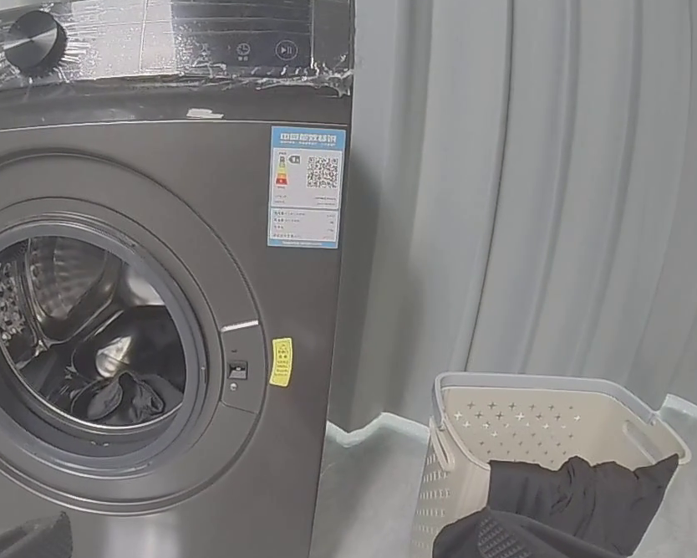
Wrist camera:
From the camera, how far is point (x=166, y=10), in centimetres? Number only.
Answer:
33.4
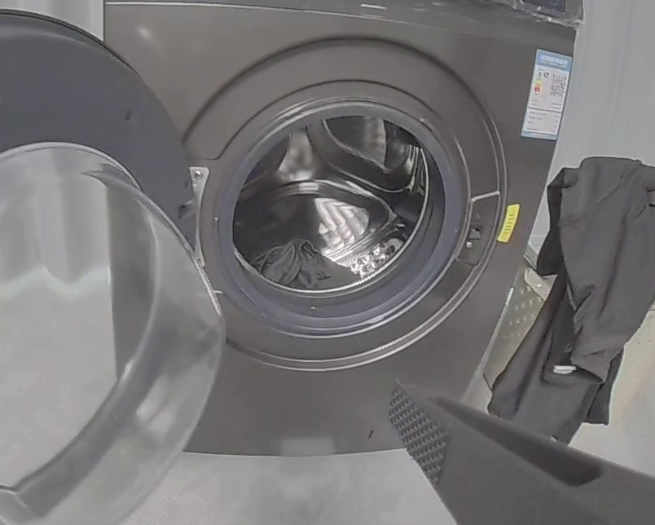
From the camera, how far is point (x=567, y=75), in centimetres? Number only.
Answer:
53.0
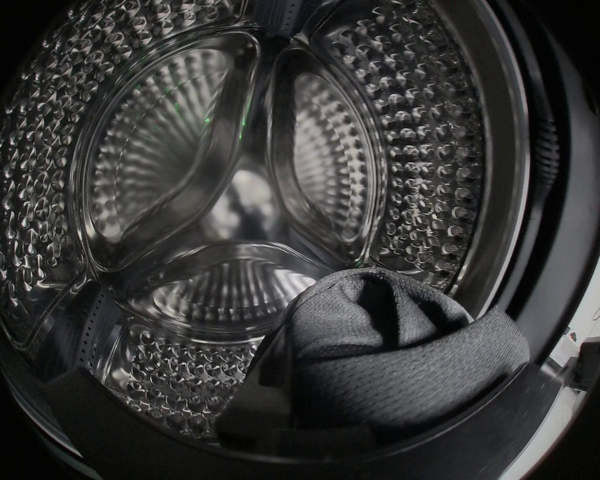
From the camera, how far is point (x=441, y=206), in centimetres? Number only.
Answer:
19.0
